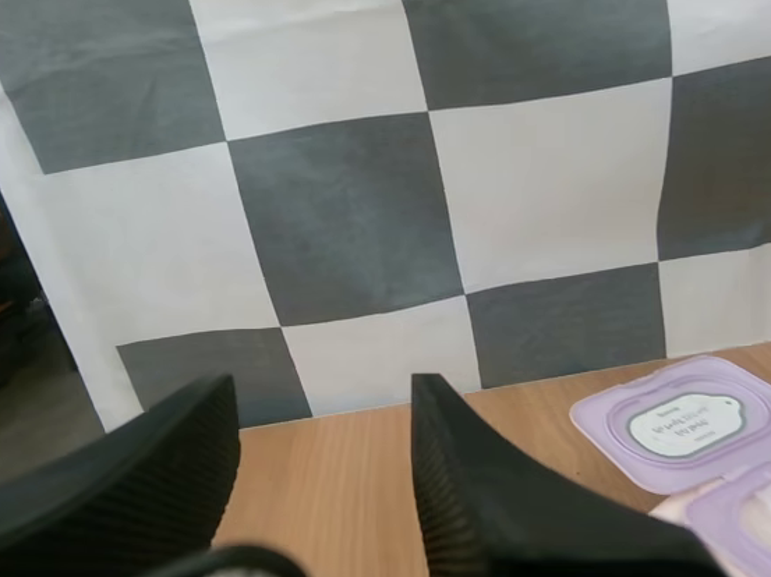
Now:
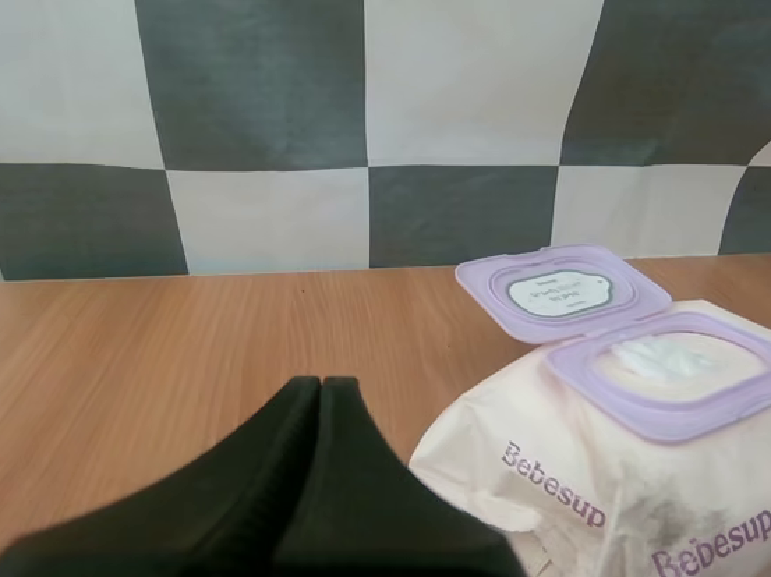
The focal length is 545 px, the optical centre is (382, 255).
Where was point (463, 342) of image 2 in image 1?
[591, 466]
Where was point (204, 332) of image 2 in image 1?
[334, 480]
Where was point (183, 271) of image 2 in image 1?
[307, 414]
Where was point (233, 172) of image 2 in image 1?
[341, 319]
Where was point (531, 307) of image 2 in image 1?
[657, 446]
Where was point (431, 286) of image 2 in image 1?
[547, 402]
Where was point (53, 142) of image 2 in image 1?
[185, 317]
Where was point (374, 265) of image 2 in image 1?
[486, 386]
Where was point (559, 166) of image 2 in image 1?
[659, 262]
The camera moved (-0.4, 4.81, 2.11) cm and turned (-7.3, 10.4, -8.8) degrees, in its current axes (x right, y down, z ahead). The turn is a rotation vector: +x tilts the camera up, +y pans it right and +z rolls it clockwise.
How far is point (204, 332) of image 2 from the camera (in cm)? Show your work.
In image 1: (334, 480)
Lens distortion: small
Corrected for the turn = (334, 480) rotated by (7.3, -10.4, 8.8) degrees = (207, 392)
Disparity in y = 392 - 332 = 60 px
Pixels from centre = 392 - 255 = 137 px
Depth = (focal length * move down - pixels from centre * move ahead) / disparity = (545 * 4.81 - 137 * 2.11) / 60 = (2621.45 - 289.07) / 60 = 2332.38 / 60 = 38.9 cm
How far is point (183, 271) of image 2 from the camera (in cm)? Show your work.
In image 1: (307, 414)
Lens distortion: small
Corrected for the turn = (307, 414) rotated by (7.3, -10.4, 8.8) degrees = (187, 325)
Disparity in y = 325 - 271 = 54 px
Pixels from centre = 325 - 255 = 70 px
Depth = (focal length * move down - pixels from centre * move ahead) / disparity = (545 * 4.81 - 70 * 2.11) / 54 = (2621.45 - 147.7) / 54 = 2473.75 / 54 = 45.8 cm
